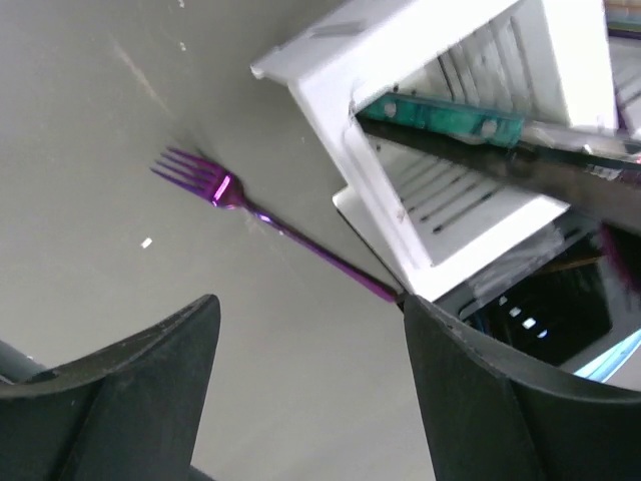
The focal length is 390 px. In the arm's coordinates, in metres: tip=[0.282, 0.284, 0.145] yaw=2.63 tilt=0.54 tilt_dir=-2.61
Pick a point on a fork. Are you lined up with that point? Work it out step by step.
Fork: at (201, 175)
Where the gripper would land: (256, 197)
Error right in the image ≈ -0.033 m
Error up in the image ≈ 0.017 m
Image right, in the arm's axes = (cos(yaw), sin(yaw)) = (cos(2.63), sin(2.63)) = (-0.872, 0.490)
Image up, in the arm's axes = (-sin(yaw), cos(yaw)) = (-0.490, -0.872)
Move = error right · image right + error up · image up = -0.033 · (-0.872, 0.490) + 0.017 · (-0.490, -0.872) = (0.020, -0.031) m
Goal = tip + move = (0.282, 0.284) + (0.020, -0.031) = (0.302, 0.253) m
Length of the move = √(0.020² + (-0.031)²) = 0.037 m
Lined up (within 0.02 m)? 0.037 ≥ 0.02, so no
